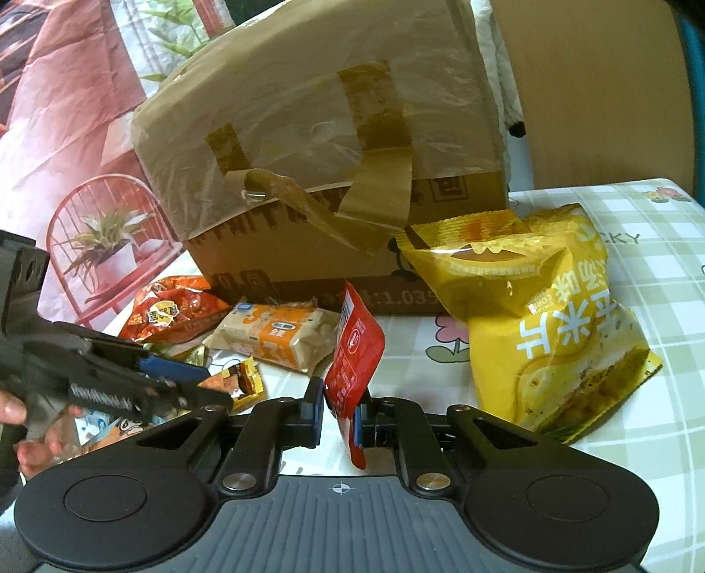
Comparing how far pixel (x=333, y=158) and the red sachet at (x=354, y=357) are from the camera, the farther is pixel (x=333, y=158).
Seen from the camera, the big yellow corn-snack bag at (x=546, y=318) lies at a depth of 11.0 centimetres.
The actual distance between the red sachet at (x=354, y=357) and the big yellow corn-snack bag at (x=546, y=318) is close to 7.7 centimetres.
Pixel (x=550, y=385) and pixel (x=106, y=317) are 112.0 centimetres apart.
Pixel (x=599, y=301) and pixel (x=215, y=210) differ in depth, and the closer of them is pixel (x=599, y=301).
